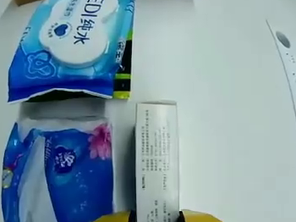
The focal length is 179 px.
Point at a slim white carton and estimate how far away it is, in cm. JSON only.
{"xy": [156, 188], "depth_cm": 10.8}
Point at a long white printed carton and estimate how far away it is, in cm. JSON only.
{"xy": [156, 170], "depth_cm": 11.0}
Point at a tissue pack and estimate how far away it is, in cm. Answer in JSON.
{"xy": [58, 188], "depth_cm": 9.7}
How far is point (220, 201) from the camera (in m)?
0.174
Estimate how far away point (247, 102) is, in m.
0.200
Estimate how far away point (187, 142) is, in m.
0.179
